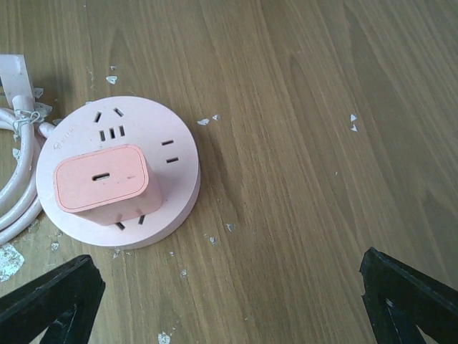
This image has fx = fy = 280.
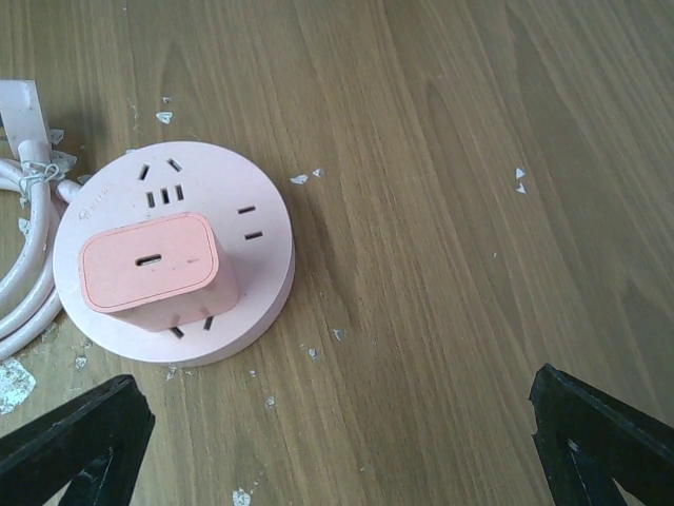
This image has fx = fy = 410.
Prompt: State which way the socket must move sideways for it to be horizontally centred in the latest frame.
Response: right

